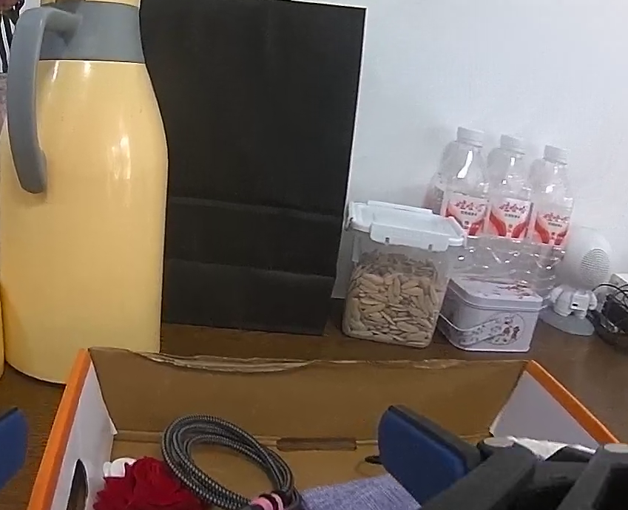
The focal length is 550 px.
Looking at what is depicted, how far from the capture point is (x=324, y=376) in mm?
367

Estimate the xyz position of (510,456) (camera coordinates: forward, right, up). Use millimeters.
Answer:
(94, 38, -36)

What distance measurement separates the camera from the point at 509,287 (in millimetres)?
613

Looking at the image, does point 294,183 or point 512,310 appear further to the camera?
point 512,310

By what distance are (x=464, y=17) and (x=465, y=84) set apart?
0.275ft

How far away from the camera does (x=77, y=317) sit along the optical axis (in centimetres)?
38.5

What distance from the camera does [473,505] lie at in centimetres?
7.8

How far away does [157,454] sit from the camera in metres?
0.34

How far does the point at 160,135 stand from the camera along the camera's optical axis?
1.356 ft

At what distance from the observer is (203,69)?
0.49 meters

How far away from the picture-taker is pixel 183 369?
342 millimetres

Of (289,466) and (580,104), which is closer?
(289,466)

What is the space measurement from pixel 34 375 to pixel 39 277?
85 millimetres

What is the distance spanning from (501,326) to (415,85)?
0.959ft

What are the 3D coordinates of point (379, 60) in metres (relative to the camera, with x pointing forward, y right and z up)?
(0.618, 0.082, 0.225)

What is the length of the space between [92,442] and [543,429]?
12.17 inches

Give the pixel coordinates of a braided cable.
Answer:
(231, 454)
